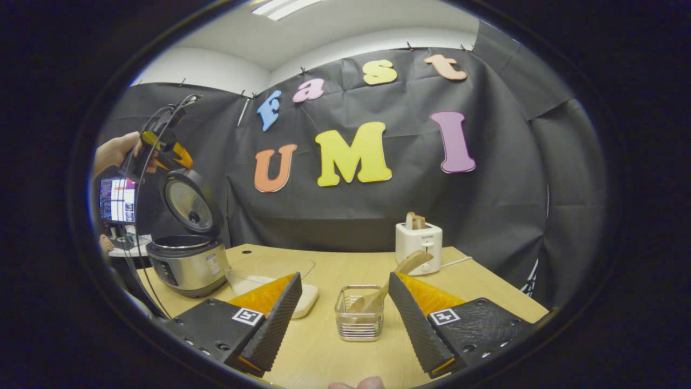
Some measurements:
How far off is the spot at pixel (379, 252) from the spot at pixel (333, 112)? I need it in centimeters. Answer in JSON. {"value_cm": 83.2}
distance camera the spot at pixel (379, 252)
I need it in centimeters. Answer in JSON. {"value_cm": 76.8}
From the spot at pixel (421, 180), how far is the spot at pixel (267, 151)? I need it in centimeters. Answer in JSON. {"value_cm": 90.8}
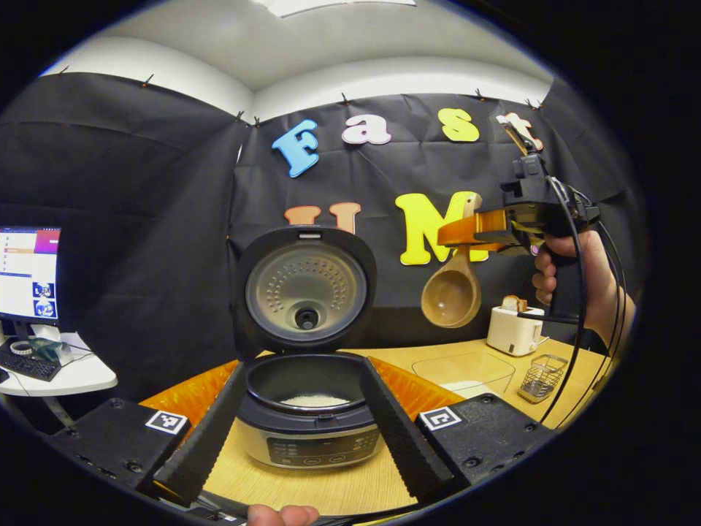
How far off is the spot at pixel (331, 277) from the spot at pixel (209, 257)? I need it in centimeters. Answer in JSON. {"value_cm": 70.1}
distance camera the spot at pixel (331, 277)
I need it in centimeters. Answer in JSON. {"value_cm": 35.0}
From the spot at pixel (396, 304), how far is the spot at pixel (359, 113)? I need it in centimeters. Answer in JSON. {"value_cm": 95.8}
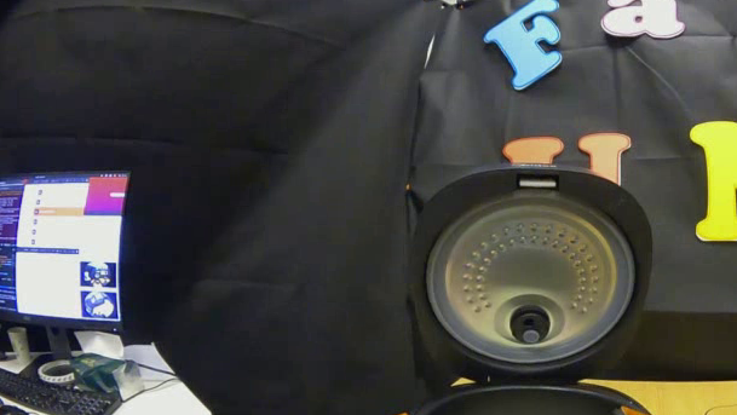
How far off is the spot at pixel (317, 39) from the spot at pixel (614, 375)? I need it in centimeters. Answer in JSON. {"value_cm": 116.9}
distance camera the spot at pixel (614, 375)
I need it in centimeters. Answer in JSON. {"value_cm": 59.0}
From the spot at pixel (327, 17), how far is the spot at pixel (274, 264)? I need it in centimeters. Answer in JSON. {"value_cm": 73.8}
